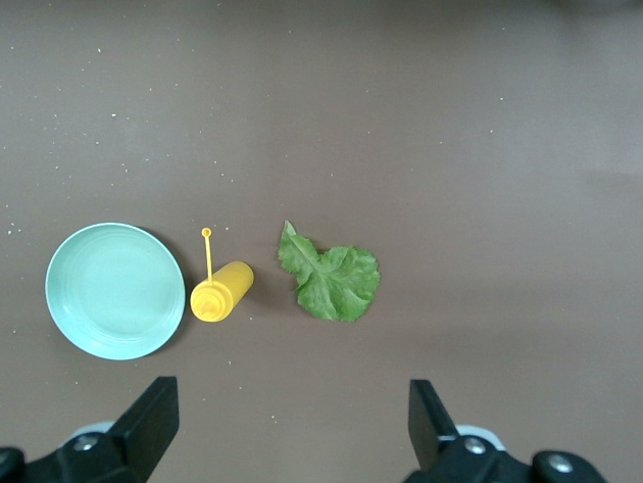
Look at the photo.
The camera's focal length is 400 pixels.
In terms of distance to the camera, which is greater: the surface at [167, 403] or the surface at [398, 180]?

Farther: the surface at [398, 180]

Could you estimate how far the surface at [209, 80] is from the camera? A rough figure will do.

548 mm.

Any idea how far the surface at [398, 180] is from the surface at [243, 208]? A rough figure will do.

About 225 mm, straight-line.

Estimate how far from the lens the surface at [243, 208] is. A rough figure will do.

567 mm, roughly.

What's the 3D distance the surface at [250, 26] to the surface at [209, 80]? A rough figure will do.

Just about 92 mm.

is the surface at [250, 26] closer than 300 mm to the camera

Nope.

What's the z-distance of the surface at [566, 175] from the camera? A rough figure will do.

559 mm.

